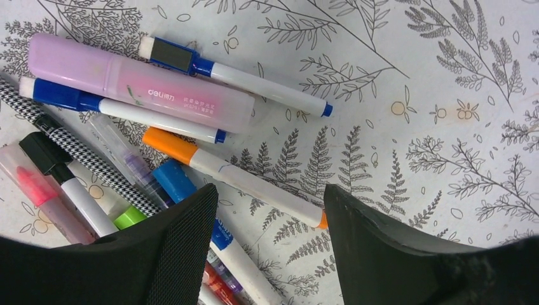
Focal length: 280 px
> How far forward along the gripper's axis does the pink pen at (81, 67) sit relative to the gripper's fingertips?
4.3 centimetres
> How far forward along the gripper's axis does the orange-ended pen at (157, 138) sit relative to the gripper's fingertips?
2.7 centimetres
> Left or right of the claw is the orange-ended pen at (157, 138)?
left
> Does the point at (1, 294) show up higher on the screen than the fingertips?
no
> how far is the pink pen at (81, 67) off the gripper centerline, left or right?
left: 9.8 centimetres
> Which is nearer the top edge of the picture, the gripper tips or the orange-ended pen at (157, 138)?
the orange-ended pen at (157, 138)
